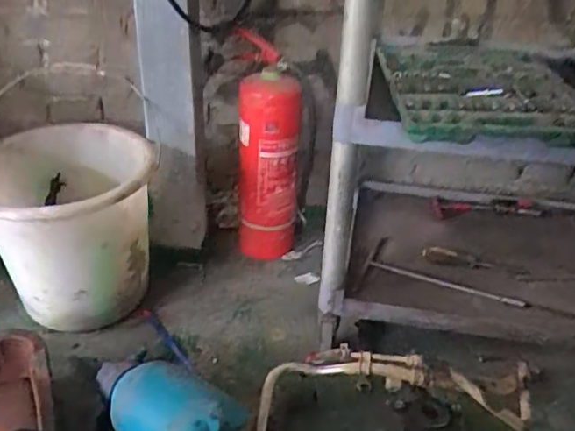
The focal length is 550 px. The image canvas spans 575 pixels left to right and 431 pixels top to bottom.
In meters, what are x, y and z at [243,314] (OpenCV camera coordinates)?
(-0.087, 0.196, 1.079)

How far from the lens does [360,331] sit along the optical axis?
990mm

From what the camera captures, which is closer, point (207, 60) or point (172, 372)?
point (172, 372)

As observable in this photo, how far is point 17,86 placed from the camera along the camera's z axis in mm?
1136

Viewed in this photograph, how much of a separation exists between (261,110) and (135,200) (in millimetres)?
291

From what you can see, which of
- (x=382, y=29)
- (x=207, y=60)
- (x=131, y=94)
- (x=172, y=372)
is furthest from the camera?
(x=207, y=60)

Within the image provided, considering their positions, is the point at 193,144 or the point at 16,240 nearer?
the point at 16,240

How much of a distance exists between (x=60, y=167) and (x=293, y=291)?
20.50 inches

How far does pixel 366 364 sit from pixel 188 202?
543 mm

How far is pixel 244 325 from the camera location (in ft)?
3.47

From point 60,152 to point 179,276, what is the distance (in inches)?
13.80

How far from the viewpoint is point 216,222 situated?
130.0 cm

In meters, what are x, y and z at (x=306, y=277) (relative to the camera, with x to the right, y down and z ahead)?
(0.039, 0.130, 1.165)

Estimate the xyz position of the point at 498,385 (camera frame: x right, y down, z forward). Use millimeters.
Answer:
(319, 259, 852)

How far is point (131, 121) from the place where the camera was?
3.425 ft

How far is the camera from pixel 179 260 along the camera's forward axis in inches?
47.25

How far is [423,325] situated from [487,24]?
685 mm

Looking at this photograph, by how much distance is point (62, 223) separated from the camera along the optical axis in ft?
2.69

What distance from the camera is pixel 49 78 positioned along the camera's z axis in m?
1.09

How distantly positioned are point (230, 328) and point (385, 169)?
534 millimetres

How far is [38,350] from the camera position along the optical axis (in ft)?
2.81

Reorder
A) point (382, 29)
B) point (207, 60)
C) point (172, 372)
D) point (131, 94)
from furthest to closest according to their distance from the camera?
point (207, 60), point (382, 29), point (131, 94), point (172, 372)

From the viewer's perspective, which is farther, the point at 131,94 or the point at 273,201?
the point at 273,201
